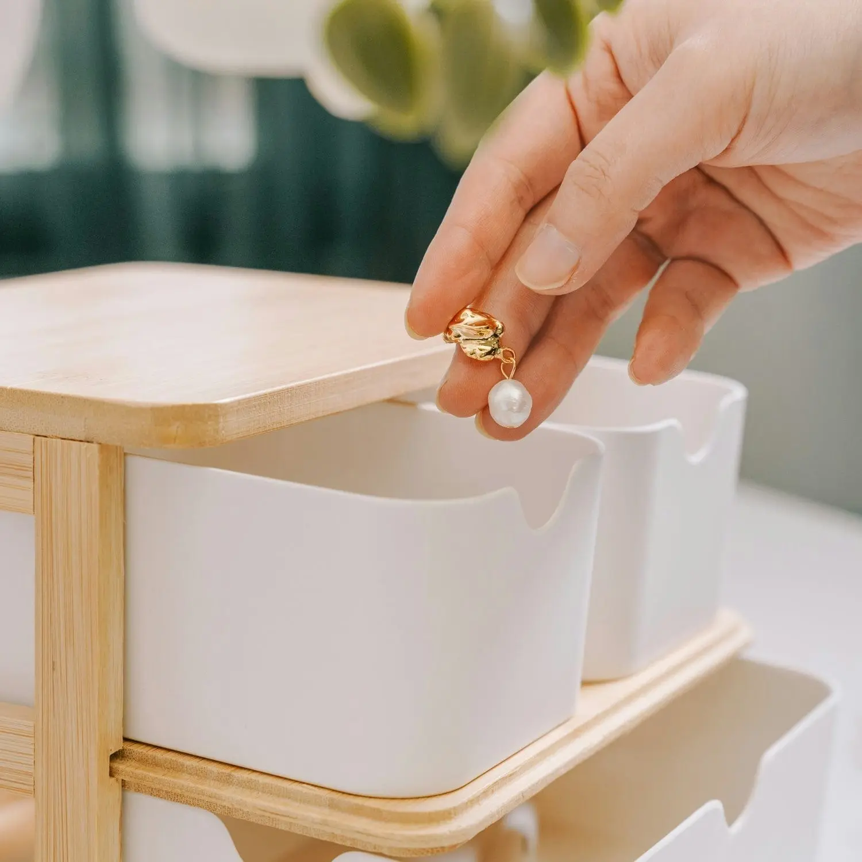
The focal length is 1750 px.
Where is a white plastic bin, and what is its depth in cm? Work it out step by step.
Location: (654, 508)
Edges: (641, 668), (665, 384)
Size in pixels = sqrt((665 - 641)^2 + (668 - 384)^2) = 285 px
True size ≈ 6.8 cm
Distance = focal length * true size / size in pixels = 1750 * 6.8 / 285 = 41.8 cm
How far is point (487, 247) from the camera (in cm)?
34.2
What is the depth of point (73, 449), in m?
0.32
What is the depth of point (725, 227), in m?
0.40
